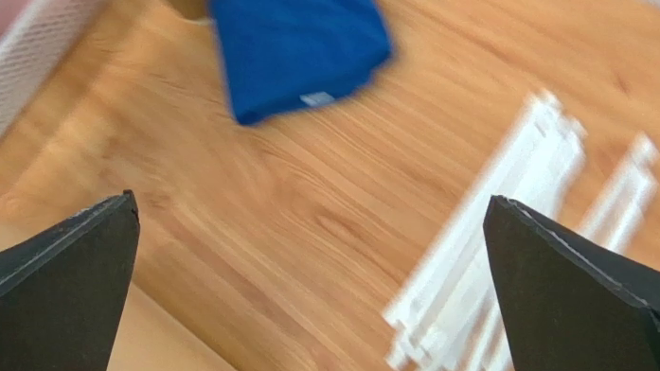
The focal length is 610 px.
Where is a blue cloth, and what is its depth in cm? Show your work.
Position in the image: (305, 44)
Edge pixels: (223, 64), (381, 14)
Size in the image = sqrt((381 - 223)^2 + (64 - 14)^2) = 166 px
Physical size: about 16.4 cm
Depth = focal length * physical size / size in the image = 610 * 16.4 / 166 = 60.3 cm
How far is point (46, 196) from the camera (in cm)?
64.7
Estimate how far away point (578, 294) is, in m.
0.10
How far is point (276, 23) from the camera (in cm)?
62.4
